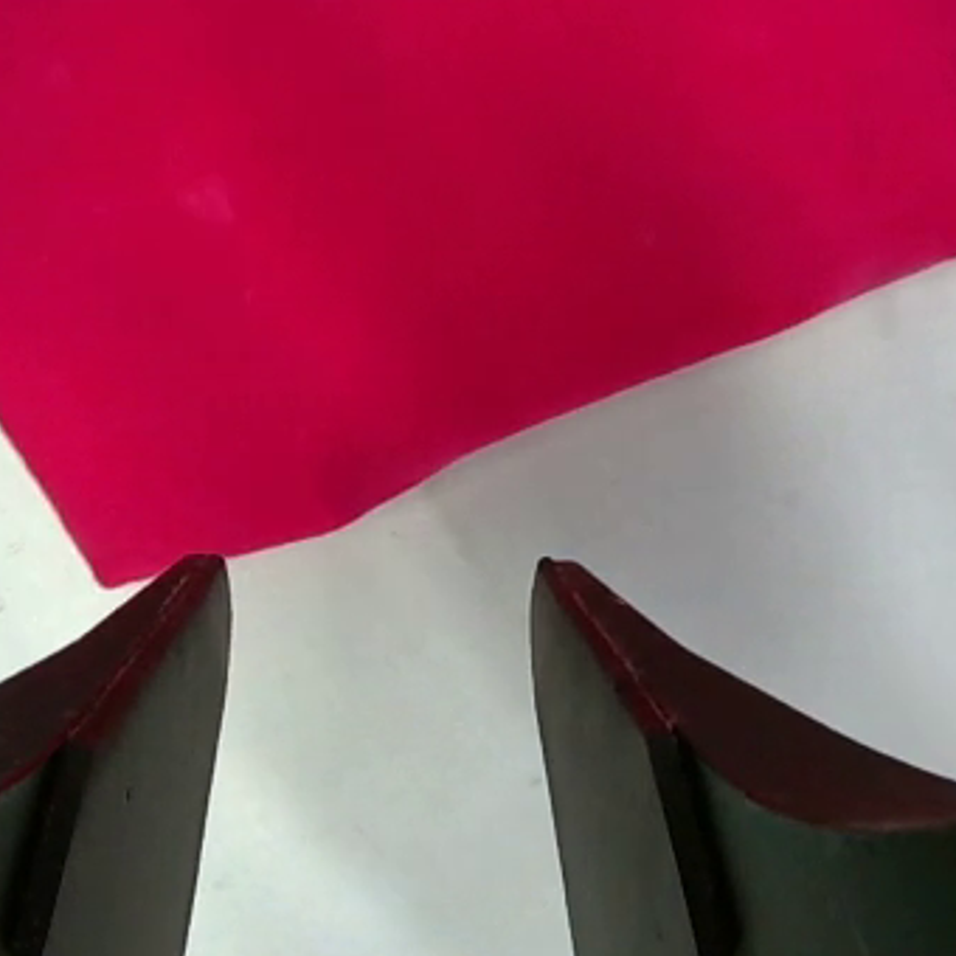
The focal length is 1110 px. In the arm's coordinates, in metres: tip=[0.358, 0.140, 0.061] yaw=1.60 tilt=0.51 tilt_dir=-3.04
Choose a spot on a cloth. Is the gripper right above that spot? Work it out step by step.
Cloth: at (442, 122)
Going straight down, the gripper lands at: (392, 446)
Error right in the image ≈ 0.009 m
Error up in the image ≈ 0.056 m
Image right, in the arm's axes = (cos(yaw), sin(yaw)) = (cos(1.60), sin(1.60)) = (-0.029, 1.000)
Image up, in the arm's axes = (-sin(yaw), cos(yaw)) = (-1.000, -0.029)
Move = error right × image right + error up × image up = 0.009 × (-0.029, 1.000) + 0.056 × (-1.000, -0.029) = (-0.056, 0.007) m
Target = tip + move = (0.358, 0.140) + (-0.056, 0.007) = (0.302, 0.147) m
Length of the move = √((-0.056)² + 0.007²) = 0.056 m
Lined up (within 0.02 m)? 0.056 ≥ 0.02, so no
